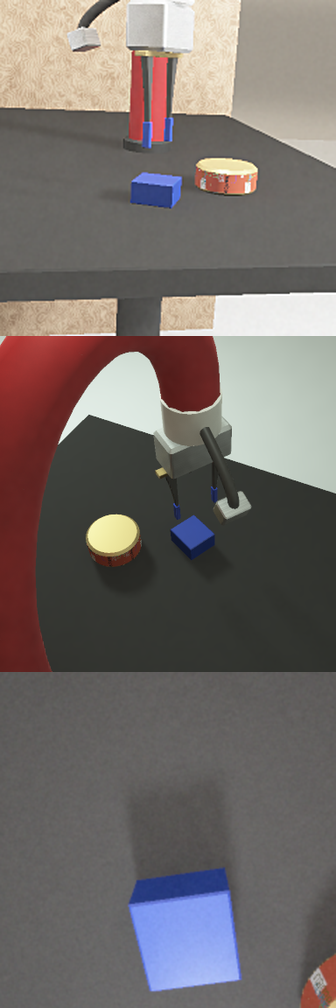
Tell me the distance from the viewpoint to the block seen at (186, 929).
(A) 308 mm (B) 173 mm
B
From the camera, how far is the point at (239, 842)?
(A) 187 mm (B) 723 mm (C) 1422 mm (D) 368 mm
A
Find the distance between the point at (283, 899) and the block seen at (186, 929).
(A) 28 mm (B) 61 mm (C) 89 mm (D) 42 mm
B
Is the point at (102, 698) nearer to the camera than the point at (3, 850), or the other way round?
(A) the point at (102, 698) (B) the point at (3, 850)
A
